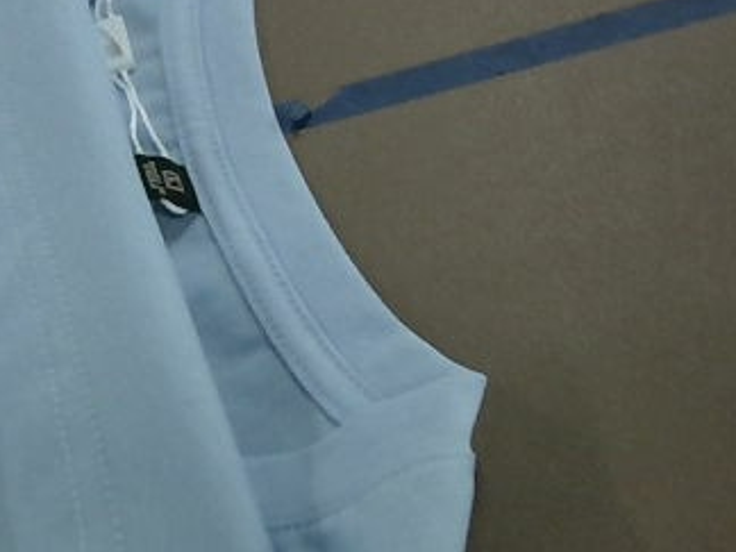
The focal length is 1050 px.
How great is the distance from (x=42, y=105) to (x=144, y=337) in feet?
0.253

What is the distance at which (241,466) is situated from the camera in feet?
0.704

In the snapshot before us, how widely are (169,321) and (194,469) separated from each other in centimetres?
3.7

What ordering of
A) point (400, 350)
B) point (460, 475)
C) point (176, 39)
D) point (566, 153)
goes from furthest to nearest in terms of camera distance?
point (176, 39) → point (566, 153) → point (400, 350) → point (460, 475)

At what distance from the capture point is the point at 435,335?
24.4 cm

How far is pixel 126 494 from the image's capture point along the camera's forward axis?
209mm

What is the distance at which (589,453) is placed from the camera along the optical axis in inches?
9.12

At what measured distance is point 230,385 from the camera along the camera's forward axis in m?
0.245

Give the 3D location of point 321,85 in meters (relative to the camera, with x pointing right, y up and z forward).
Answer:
(-0.012, 0.050, 0.274)

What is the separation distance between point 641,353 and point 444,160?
0.067 metres

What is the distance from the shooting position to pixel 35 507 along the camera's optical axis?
216 mm

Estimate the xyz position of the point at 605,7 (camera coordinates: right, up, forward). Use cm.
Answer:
(6.1, 6.9, 27.6)

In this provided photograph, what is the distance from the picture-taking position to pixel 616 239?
25.2cm

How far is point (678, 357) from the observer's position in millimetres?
239

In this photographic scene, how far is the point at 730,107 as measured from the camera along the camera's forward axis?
0.263 m

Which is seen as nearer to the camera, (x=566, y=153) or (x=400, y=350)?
(x=400, y=350)

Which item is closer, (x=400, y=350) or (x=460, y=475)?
(x=460, y=475)

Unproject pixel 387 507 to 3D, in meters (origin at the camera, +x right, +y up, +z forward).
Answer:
(0.004, -0.048, 0.216)

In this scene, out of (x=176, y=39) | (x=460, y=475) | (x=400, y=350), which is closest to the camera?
(x=460, y=475)

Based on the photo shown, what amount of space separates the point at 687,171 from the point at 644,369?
5.2 cm

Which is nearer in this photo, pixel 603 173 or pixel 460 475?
pixel 460 475

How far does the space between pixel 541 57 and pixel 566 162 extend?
1.20 inches

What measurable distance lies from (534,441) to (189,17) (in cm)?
14.8
